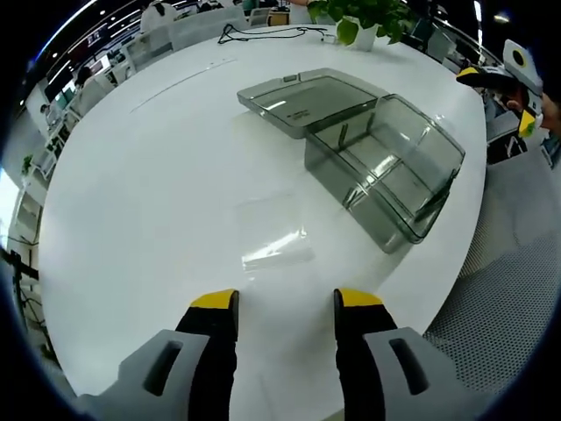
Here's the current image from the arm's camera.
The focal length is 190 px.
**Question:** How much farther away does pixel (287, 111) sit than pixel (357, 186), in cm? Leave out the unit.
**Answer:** 5.3

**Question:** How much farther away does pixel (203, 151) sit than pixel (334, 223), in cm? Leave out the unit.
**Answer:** 3.9

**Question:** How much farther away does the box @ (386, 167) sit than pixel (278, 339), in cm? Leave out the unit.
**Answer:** 6.3

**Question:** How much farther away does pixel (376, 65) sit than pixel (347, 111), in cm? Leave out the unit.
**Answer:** 19.0

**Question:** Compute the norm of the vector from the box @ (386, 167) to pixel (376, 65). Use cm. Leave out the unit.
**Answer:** 40.9

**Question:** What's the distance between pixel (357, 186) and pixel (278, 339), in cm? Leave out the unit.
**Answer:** 11.9

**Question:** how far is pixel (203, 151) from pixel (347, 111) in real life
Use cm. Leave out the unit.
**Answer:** 15.4

